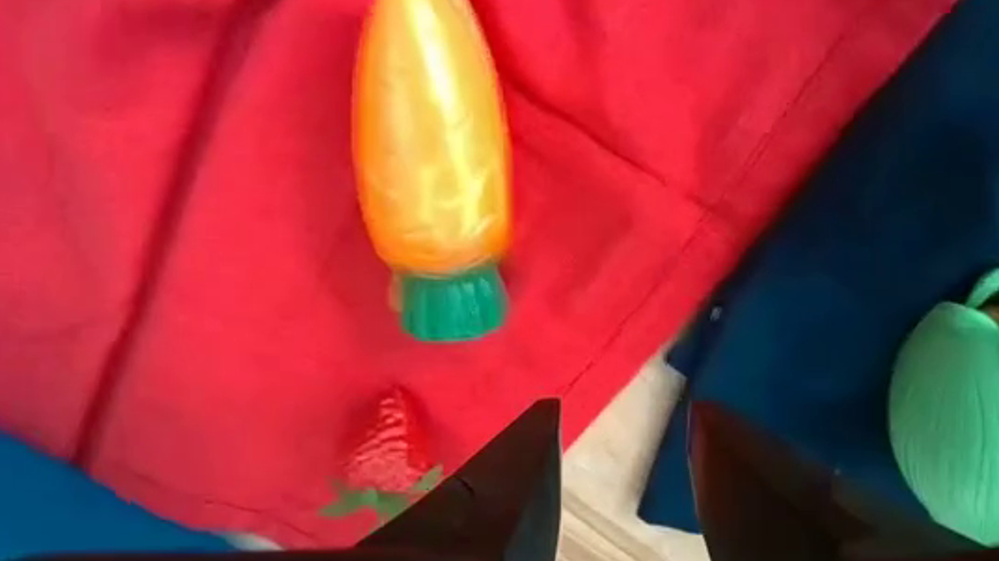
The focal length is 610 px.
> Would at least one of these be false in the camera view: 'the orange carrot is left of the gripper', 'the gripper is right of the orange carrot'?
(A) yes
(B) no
B
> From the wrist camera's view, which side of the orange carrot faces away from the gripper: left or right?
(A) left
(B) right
A
